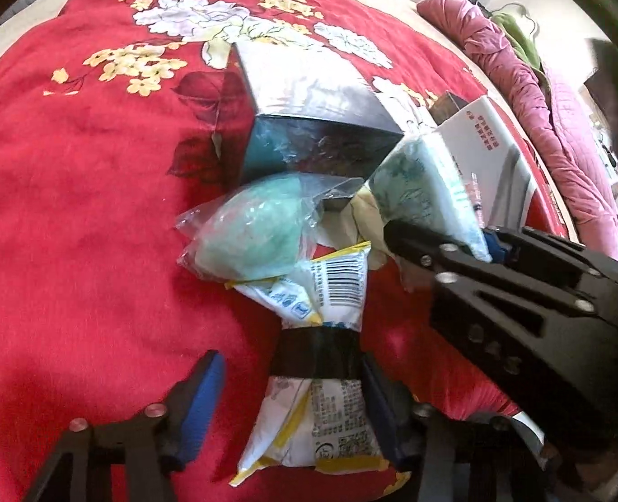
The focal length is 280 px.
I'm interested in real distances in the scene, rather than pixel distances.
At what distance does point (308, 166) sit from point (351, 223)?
0.059m

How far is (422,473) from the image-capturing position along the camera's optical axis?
4.6 cm

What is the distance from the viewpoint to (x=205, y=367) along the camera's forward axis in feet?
0.297

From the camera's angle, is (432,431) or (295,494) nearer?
(432,431)

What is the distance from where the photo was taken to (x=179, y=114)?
149 mm

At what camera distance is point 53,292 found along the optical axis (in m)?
0.085

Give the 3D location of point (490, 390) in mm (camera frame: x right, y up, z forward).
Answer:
(163, -115, 183)

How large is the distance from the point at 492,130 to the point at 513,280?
0.432 feet

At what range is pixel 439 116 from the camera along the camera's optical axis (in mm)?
270

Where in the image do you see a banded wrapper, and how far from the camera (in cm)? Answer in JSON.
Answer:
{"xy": [321, 375], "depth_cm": 9.2}

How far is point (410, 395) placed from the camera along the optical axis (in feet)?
0.260

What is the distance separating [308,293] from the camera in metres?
0.109

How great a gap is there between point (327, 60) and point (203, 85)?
0.092 m

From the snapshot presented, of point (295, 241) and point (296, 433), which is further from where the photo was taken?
point (295, 241)

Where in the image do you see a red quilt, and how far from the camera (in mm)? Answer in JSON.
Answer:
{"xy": [68, 239], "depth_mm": 97}

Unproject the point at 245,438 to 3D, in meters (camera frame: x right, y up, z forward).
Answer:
(-0.027, -0.082, 0.099)

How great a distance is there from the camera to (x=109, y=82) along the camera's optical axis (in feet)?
0.437

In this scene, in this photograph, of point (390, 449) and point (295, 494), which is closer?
point (390, 449)

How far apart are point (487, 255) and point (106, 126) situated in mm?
220
